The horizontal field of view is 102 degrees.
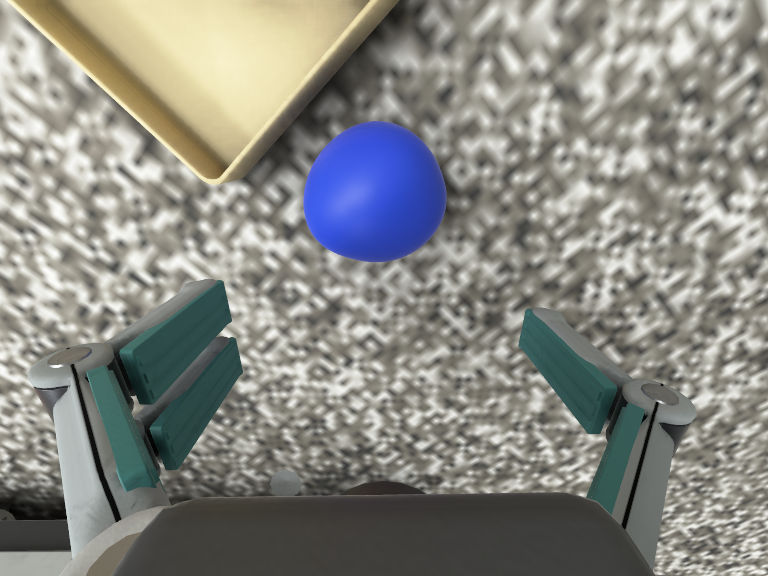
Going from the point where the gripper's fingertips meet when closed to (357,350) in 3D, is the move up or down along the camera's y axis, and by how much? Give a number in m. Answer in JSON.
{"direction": "down", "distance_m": 0.037}

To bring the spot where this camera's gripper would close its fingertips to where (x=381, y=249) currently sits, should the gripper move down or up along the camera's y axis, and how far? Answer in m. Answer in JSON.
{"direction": "up", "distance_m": 0.037}

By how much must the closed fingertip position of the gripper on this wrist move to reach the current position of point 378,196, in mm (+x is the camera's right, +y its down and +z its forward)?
(0, -59, 11)

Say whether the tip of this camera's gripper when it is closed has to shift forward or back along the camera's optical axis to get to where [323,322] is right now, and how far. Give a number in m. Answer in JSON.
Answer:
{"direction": "forward", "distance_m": 0.127}

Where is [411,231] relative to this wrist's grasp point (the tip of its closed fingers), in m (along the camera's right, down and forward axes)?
(0.016, -0.046, 0.031)

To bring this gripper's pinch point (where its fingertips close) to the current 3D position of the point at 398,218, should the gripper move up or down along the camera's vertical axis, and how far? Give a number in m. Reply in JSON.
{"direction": "up", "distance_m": 0.050}

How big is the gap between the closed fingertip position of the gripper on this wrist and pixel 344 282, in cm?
11.8

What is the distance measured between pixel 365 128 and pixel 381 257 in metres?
0.066

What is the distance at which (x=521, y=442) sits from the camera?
319 mm

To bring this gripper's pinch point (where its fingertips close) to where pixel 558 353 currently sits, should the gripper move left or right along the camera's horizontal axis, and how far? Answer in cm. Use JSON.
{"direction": "right", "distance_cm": 6.1}

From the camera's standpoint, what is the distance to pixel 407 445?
319 millimetres

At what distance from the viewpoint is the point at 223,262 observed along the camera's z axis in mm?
236

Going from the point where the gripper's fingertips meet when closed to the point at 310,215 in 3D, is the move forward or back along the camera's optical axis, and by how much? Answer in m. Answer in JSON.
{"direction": "forward", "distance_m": 0.028}

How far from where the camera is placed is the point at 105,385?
66mm

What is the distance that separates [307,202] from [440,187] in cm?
6.9

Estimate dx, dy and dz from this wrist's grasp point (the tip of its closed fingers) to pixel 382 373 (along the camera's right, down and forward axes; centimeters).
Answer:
(0.1, 6.0, 14.9)

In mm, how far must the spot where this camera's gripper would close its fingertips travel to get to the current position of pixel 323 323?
137

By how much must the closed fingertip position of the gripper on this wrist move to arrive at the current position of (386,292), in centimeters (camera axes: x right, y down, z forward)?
(0.4, -1.3, 11.6)

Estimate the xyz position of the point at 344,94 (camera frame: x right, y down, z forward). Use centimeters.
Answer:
(-2.4, -11.9, 19.2)

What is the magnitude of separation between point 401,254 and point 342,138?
0.222 ft
